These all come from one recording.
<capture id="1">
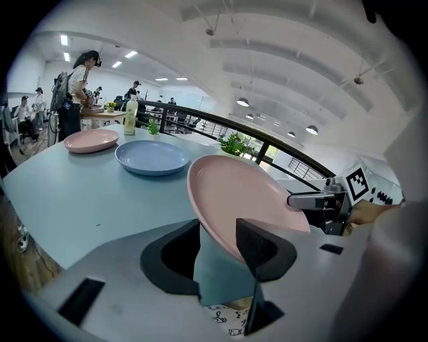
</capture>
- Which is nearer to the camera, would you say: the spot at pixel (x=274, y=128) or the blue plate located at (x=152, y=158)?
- The blue plate located at (x=152, y=158)
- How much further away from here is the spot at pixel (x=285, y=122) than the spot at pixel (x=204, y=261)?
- 4.90 m
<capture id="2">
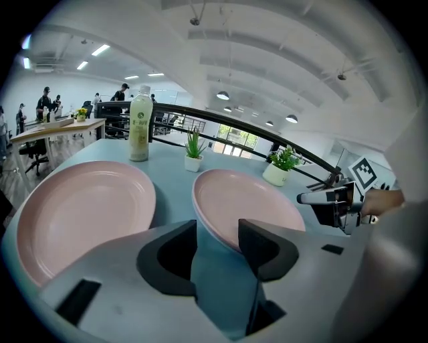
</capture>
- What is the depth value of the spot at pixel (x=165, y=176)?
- 0.24 m
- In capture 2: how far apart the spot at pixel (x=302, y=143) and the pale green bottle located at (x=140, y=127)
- 6.20 m
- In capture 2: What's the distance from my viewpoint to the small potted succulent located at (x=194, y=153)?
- 0.29 m
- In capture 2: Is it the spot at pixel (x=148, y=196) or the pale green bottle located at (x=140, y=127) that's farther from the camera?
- The pale green bottle located at (x=140, y=127)
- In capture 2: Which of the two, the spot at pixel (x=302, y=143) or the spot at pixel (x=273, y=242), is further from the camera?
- The spot at pixel (x=302, y=143)
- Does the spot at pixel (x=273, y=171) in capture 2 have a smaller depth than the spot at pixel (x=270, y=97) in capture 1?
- Yes
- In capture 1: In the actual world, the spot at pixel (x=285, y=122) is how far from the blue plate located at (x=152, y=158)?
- 7.00 m
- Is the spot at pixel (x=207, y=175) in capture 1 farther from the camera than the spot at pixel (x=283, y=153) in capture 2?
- No
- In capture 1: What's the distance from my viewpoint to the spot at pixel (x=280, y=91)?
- 3.23 m
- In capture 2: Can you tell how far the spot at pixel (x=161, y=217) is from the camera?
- 0.14 m
